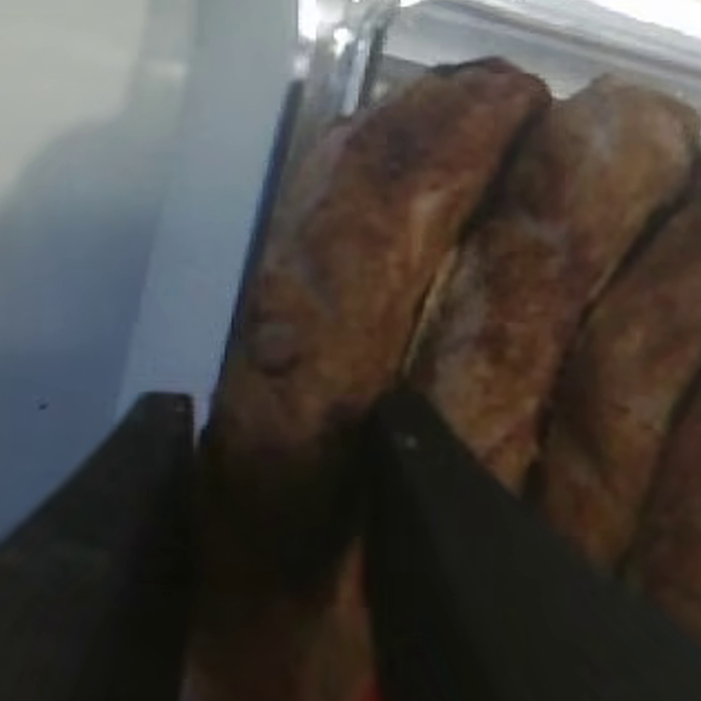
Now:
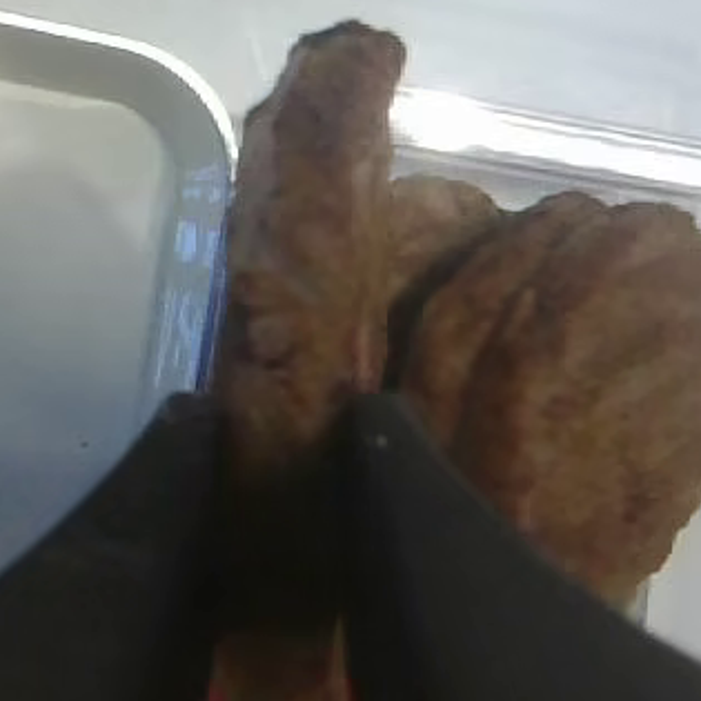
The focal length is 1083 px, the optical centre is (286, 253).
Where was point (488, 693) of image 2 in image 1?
on the gripper
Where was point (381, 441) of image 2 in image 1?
on the gripper
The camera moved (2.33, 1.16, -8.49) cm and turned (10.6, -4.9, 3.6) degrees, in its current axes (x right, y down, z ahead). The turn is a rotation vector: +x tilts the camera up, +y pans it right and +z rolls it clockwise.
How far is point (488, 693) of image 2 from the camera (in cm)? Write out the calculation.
In image 1: it moves with the camera, so can't triangulate
Estimated depth ≈ 6.1 cm
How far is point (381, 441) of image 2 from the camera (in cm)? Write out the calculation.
In image 1: it moves with the camera, so can't triangulate
Estimated depth ≈ 10.4 cm
